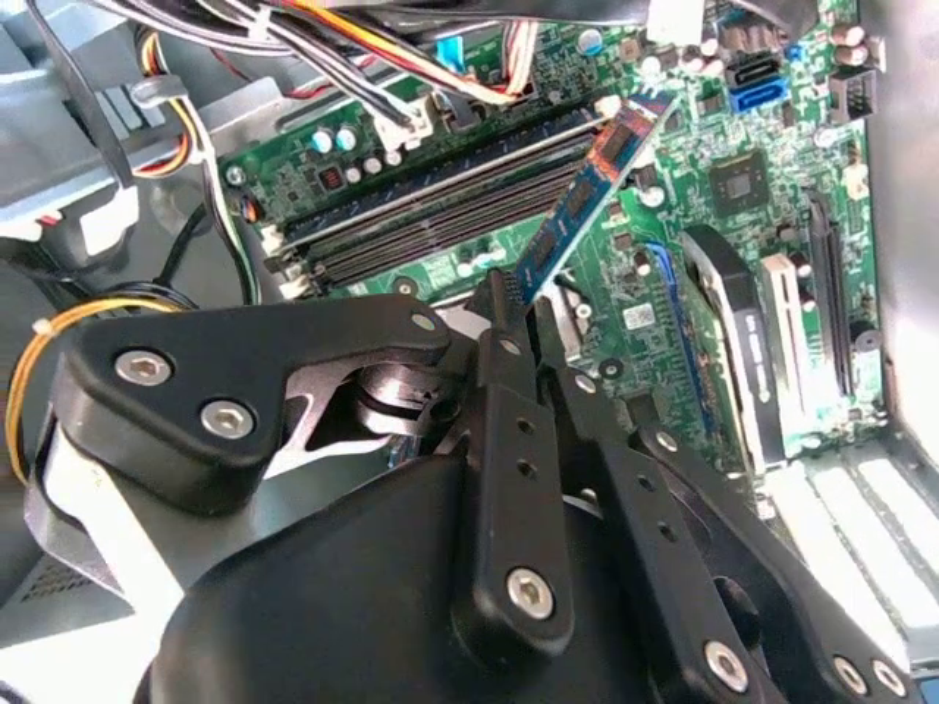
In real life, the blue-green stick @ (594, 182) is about 0.060 metres long.
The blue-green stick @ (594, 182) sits 0.152 metres from the camera.
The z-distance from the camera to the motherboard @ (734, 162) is 0.228 metres.
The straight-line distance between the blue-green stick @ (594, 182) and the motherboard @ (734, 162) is 0.108 metres.
